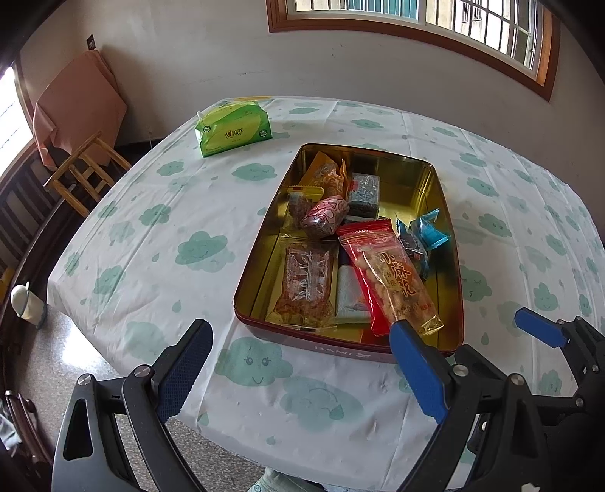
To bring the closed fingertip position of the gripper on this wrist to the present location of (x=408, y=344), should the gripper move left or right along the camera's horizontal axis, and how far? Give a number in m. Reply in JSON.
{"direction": "right", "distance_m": 0.047}

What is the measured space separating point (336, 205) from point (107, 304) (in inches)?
11.99

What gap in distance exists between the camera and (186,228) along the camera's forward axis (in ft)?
0.909

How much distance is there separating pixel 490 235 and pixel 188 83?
1.800 metres

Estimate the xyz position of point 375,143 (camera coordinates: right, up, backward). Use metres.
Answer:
(0.134, 0.205, -0.370)

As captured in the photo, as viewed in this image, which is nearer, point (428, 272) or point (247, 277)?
point (247, 277)

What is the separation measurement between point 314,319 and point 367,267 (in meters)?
0.060

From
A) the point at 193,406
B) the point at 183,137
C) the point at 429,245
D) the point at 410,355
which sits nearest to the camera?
the point at 410,355

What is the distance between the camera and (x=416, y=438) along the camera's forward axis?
0.133 meters

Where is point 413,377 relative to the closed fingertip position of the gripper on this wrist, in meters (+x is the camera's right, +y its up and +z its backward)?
(0.047, -0.016, 0.050)

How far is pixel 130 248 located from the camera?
0.268m

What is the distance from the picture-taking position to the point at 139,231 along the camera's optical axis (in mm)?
284

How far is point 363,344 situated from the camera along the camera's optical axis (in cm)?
14.1

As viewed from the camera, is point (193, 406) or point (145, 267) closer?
point (193, 406)

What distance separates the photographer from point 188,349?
0.082 m

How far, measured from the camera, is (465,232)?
24.9 cm

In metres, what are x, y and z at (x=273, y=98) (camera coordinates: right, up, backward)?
(-0.077, 0.451, -0.551)

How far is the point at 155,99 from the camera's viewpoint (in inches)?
50.02

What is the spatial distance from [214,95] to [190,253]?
1.483 metres

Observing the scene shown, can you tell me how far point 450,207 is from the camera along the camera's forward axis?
275 millimetres

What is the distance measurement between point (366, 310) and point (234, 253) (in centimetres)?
15.1

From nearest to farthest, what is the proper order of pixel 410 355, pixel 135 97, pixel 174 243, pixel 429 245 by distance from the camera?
pixel 410 355, pixel 429 245, pixel 174 243, pixel 135 97

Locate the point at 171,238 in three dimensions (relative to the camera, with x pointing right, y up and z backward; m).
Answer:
(-0.168, 0.025, -0.270)

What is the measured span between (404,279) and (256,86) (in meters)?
1.414

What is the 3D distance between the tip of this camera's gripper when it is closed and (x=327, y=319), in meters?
0.062

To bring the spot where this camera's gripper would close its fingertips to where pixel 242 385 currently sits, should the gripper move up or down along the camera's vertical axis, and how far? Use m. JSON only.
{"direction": "down", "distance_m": 0.074}

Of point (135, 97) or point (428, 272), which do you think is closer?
point (428, 272)
